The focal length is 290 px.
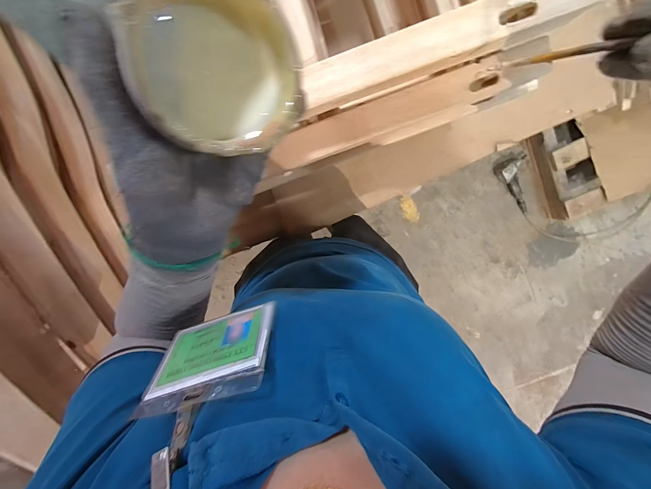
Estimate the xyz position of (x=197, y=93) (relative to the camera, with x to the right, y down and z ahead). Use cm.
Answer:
(-7.0, -8.3, 16.1)

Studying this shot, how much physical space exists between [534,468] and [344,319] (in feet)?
0.501

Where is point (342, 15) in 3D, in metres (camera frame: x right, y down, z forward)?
(0.034, -0.444, 0.570)

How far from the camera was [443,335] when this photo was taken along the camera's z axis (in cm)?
25.5

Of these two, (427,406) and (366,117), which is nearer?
(427,406)

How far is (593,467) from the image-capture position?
0.618 feet

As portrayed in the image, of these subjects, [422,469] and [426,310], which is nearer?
[422,469]

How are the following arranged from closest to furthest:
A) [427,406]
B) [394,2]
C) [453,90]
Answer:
1. [427,406]
2. [453,90]
3. [394,2]

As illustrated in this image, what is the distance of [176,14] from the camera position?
0.144 meters

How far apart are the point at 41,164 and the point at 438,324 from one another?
24.84 inches

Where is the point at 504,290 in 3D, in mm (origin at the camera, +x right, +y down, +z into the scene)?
(858, 219, 1414)

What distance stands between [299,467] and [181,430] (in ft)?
0.254

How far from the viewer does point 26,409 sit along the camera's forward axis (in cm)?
31.5

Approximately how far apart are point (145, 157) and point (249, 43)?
0.276 feet

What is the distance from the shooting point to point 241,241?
24.24 inches

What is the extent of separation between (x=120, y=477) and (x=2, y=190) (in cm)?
45.4

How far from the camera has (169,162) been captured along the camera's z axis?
0.169m

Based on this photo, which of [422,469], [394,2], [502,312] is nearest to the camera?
[422,469]

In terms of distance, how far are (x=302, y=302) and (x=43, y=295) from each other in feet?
1.397

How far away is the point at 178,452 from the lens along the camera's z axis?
17.2cm

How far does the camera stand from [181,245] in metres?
0.194

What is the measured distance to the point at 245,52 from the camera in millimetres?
163

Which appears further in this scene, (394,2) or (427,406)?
(394,2)
